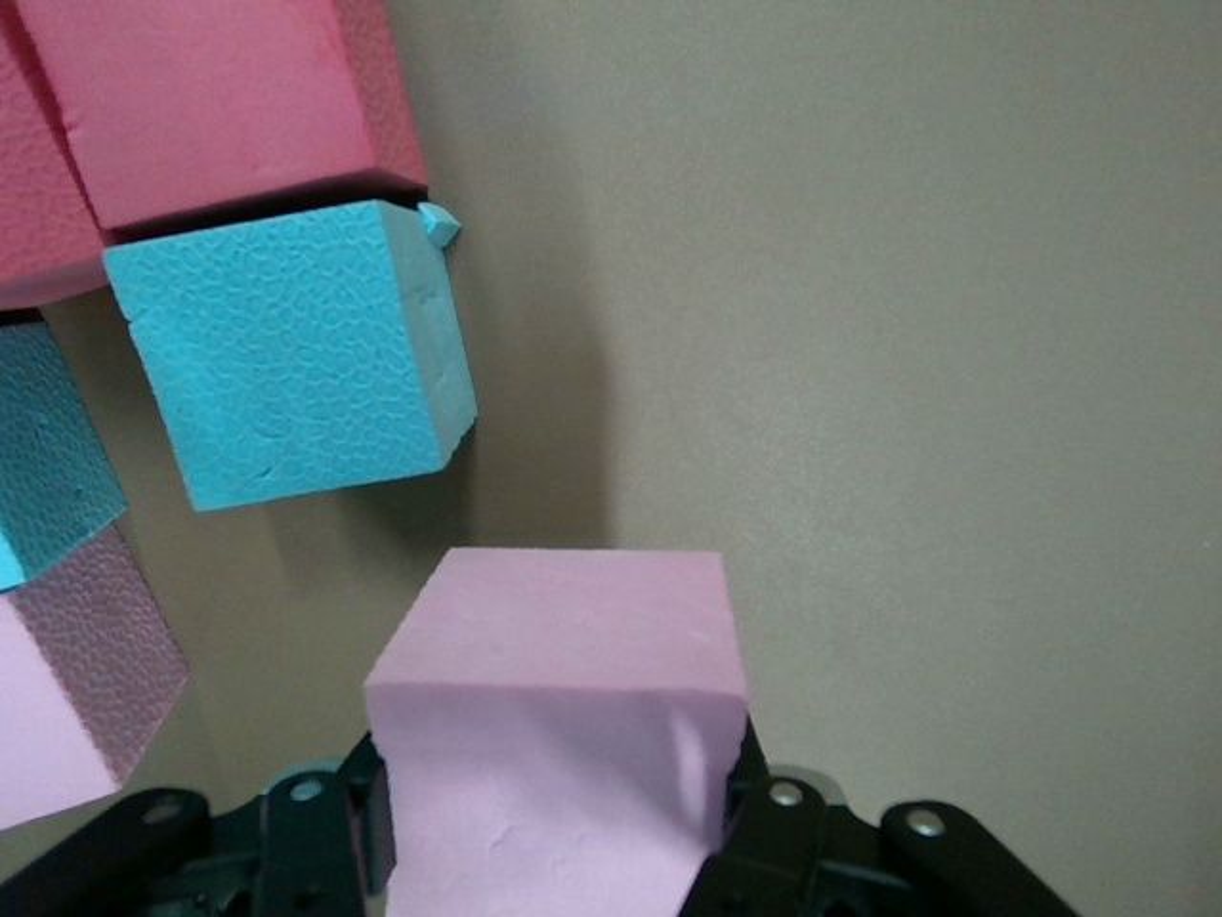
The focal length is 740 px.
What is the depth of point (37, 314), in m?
0.205
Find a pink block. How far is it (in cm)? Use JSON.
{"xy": [558, 692], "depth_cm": 11.7}
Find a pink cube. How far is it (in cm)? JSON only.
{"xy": [201, 106], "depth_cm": 14.4}
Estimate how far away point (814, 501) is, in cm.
23.6
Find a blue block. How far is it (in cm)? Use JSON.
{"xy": [298, 339], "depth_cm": 15.6}
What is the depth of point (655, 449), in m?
0.229
